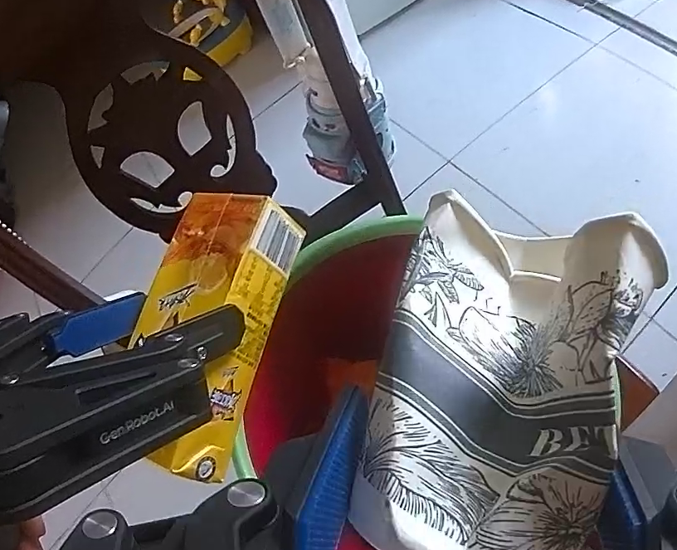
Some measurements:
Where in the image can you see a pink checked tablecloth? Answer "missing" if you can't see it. missing
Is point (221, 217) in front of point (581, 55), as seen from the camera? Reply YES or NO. YES
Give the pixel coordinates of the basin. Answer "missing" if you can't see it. (301, 378)
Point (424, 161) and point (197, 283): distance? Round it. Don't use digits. one hundred five centimetres
